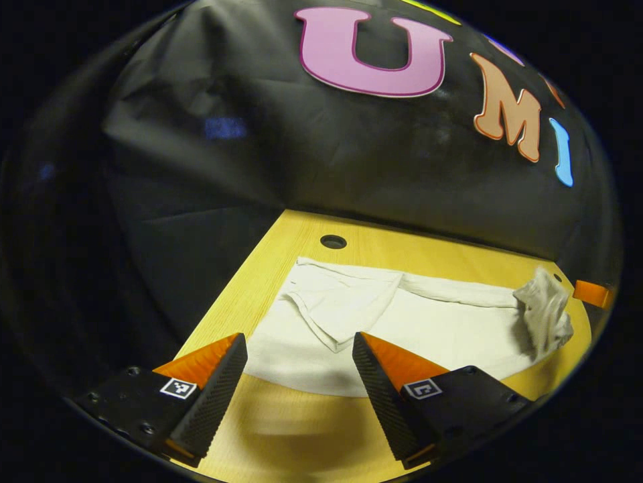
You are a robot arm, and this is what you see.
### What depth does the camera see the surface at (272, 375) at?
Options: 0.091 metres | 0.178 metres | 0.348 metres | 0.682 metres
0.178 metres

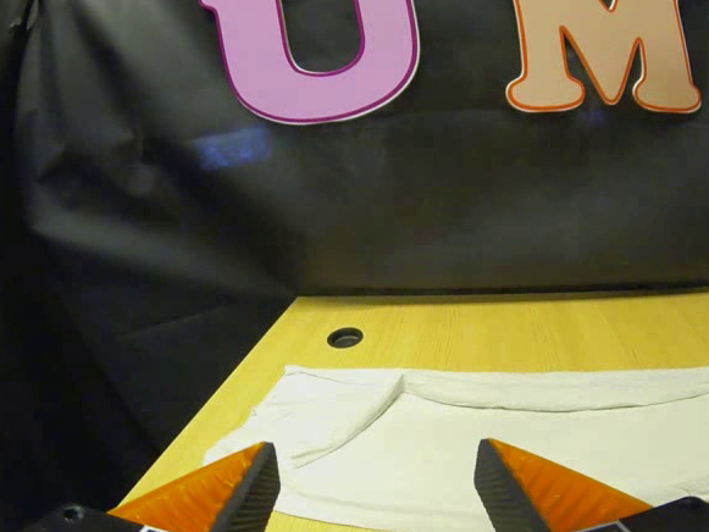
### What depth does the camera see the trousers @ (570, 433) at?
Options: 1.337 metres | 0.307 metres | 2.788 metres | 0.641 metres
0.307 metres

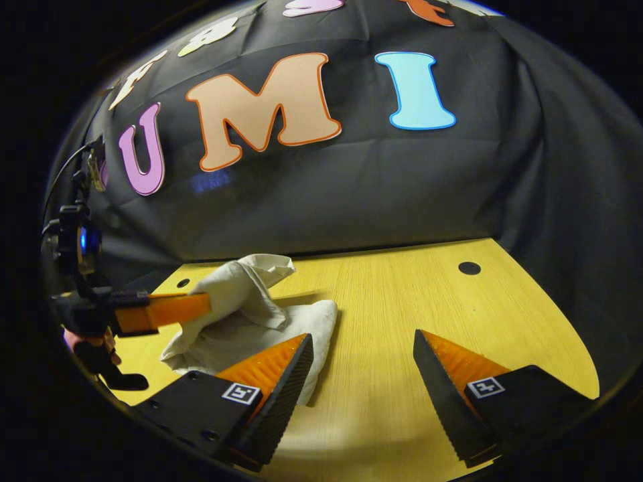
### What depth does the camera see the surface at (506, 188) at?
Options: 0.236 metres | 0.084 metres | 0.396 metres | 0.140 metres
0.396 metres

